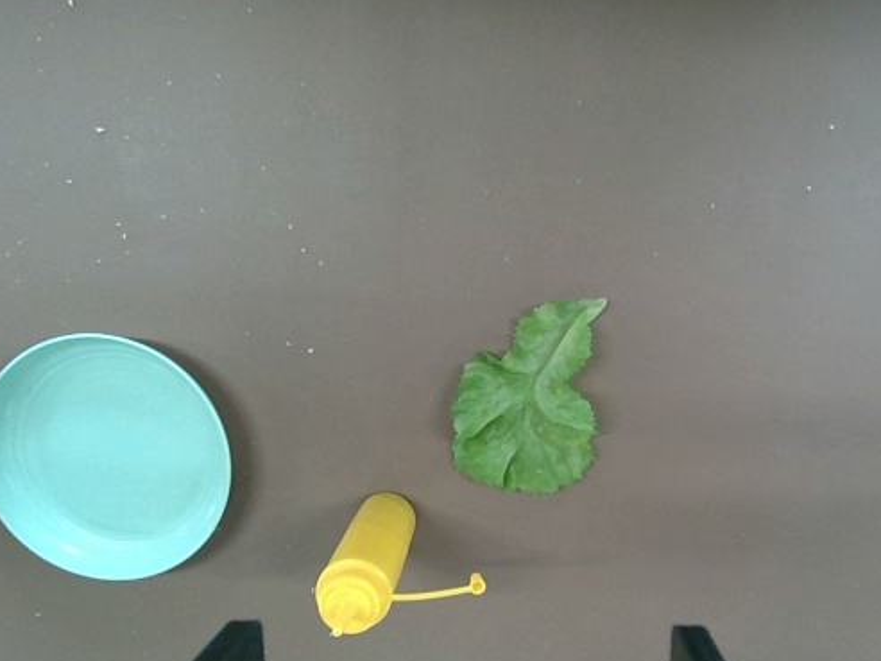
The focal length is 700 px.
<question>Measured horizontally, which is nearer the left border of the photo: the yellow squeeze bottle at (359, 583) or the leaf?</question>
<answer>The yellow squeeze bottle.</answer>
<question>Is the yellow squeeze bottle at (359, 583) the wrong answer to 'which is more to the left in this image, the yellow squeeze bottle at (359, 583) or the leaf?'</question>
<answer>No.</answer>
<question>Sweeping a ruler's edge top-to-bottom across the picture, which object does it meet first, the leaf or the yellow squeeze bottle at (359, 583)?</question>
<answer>The leaf.</answer>
